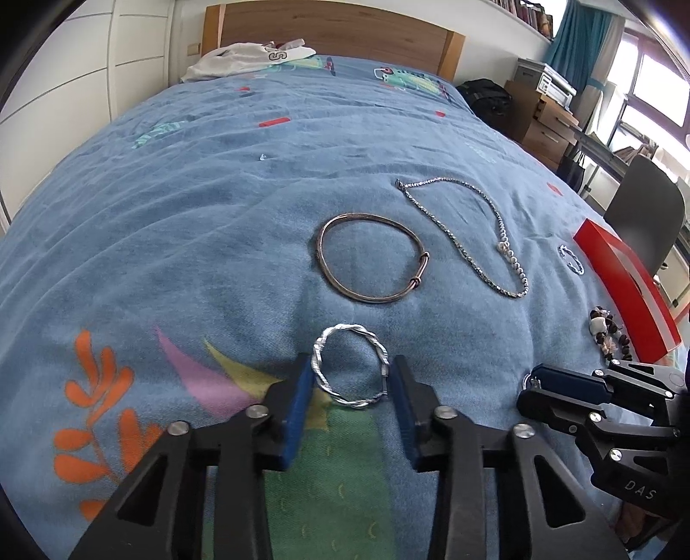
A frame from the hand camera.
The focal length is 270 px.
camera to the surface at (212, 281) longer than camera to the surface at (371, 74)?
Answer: no
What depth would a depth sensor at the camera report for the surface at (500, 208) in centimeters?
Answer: 22.7cm
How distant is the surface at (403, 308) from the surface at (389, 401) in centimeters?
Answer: 5.0cm
